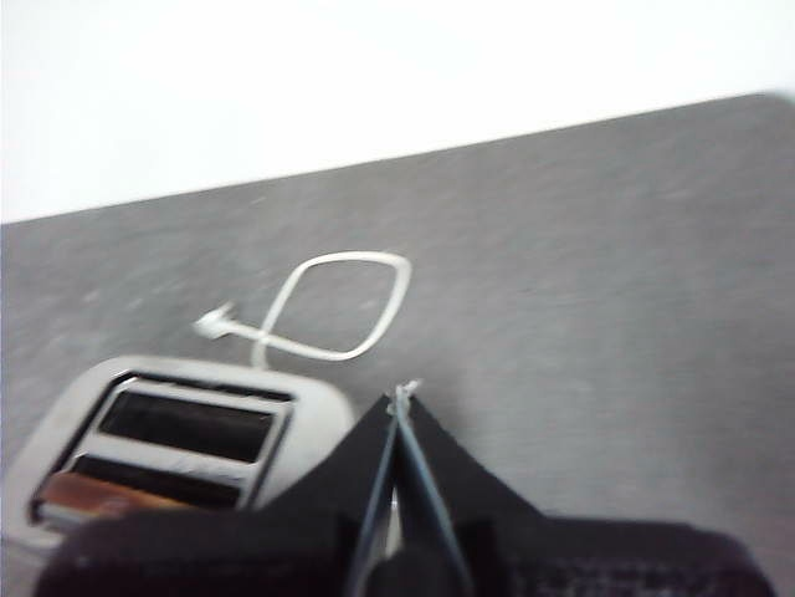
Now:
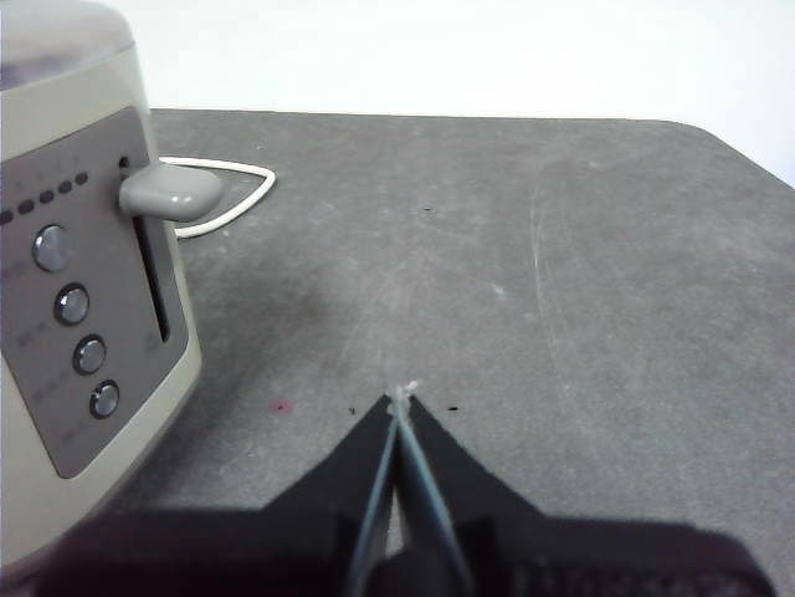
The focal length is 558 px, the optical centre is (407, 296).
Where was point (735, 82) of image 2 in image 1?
out of view
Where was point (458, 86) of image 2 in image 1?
[548, 104]
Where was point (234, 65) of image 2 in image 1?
[350, 128]
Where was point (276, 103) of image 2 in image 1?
[389, 149]
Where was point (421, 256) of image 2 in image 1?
[530, 350]
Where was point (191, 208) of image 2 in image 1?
hidden
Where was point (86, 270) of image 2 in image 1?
hidden
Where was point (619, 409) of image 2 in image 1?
[670, 501]
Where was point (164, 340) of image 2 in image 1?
hidden
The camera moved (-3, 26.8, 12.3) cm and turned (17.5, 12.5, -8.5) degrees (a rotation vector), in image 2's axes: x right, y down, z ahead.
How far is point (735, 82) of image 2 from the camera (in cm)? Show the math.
Match in image 1: out of view, so can't triangulate
Depth ≈ 70.0 cm
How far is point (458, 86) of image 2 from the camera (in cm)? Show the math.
Match in image 1: (548, 104)
Lens distortion: small
Corrected for the turn = (548, 104) rotated by (-17.5, -12.5, 8.5) degrees = (432, 297)
Parallax in y = 297 - 86 = 211 px
Pixels from centre = 297 - 296 = 1 px
Depth = (focal length · move down - pixels from centre · move ahead) / parallax = (558 · 26.8 - 1 · 12.3) / 211 = (14954.4 - 12.3) / 211 = 14942.1 / 211 = 70.8 cm
